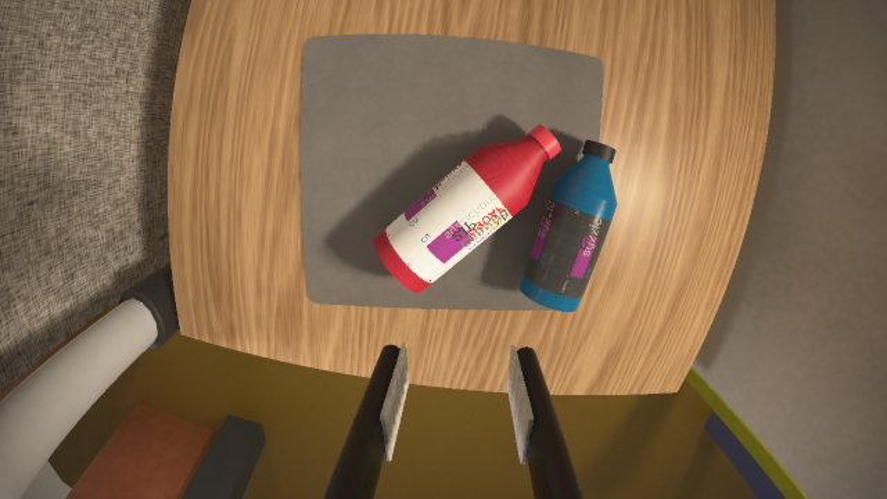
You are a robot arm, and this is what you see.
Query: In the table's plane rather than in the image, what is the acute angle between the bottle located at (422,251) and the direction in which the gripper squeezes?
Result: 41°
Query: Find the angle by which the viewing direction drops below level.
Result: 72°
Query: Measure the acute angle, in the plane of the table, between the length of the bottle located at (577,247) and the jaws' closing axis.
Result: 75°
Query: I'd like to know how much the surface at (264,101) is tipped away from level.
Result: 0°
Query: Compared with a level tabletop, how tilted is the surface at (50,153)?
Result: 90°
